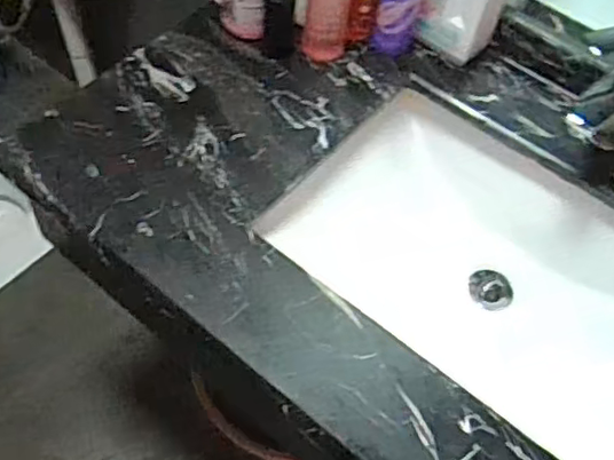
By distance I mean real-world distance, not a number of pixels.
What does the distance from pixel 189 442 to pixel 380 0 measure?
862mm

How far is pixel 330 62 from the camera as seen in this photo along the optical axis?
83.7 centimetres

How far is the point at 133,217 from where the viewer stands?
0.699m

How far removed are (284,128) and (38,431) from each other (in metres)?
0.800

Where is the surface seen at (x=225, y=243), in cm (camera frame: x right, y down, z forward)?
(-8.2, 1.3, 69.3)

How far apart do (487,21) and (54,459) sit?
99.8 cm

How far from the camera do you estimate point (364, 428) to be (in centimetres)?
60.0

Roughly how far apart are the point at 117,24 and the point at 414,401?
90.4cm

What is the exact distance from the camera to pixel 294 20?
2.639 ft

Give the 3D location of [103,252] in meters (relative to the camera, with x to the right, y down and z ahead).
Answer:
(-0.199, 0.022, 0.680)

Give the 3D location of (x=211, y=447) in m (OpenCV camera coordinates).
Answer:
(-0.176, 0.396, 1.283)

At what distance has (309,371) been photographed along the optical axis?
2.044 ft

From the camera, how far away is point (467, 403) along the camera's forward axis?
62.1 cm

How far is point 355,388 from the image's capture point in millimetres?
619

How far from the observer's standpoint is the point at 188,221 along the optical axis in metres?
0.703

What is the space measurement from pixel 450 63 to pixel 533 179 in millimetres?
179

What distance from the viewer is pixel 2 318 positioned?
138.9 centimetres
